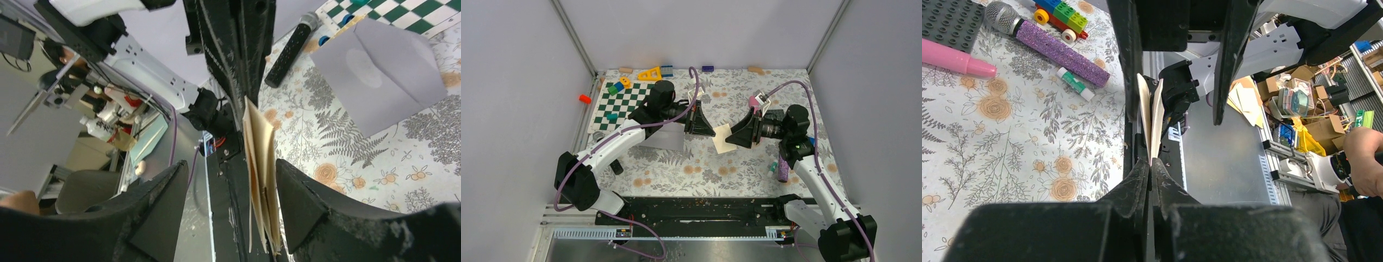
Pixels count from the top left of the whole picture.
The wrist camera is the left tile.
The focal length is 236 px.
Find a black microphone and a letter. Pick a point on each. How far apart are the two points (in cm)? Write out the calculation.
Black microphone: pixel (288, 55), depth ~ 60.6 cm
Letter: pixel (260, 180), depth ~ 13.3 cm
Offset in the image plane ~ 26.3 cm
Depth offset = 60.6 - 13.3 = 47.3 cm
Distance = sqrt(offset in the image plane**2 + depth offset**2) = sqrt(26.3**2 + 47.3**2) = 54.1 cm
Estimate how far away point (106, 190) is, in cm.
154.4
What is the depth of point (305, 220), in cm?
8.7
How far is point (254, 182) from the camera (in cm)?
13.5
